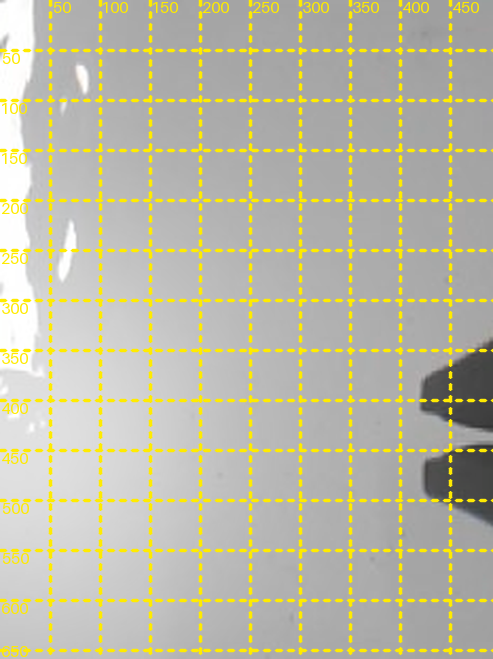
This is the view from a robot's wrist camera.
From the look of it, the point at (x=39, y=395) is 0.18 meters from the camera.
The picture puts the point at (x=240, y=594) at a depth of 0.17 meters.
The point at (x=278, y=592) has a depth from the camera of 0.17 meters.
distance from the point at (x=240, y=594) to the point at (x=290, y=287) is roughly 0.05 meters
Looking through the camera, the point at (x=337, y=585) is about 0.17 meters away.
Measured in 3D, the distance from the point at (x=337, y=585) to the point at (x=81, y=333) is 0.06 meters.
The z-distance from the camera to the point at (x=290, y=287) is 0.17 meters.
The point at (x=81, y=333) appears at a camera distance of 0.18 meters.
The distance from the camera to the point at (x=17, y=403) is 0.18 meters.
